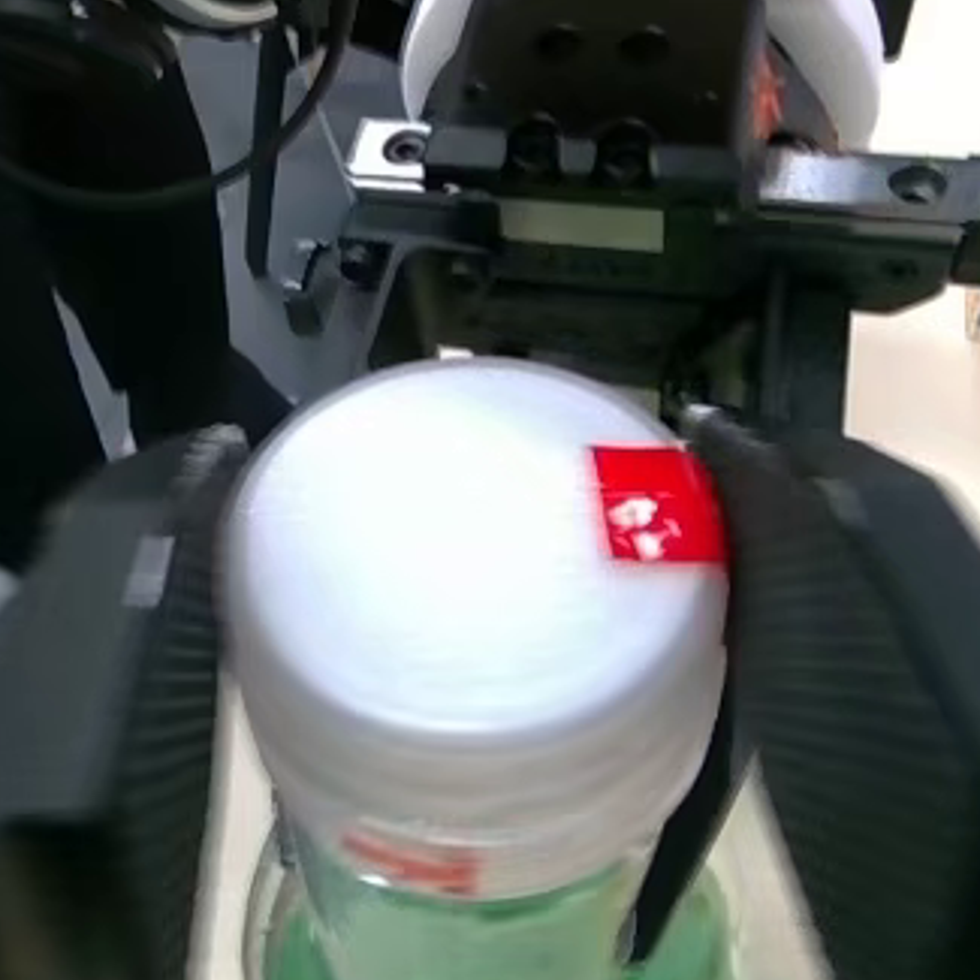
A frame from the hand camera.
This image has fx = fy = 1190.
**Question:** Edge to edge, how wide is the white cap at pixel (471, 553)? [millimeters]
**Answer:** 35 mm

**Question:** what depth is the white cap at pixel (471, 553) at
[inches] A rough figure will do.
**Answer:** The white cap at pixel (471, 553) sits about 3 in away.

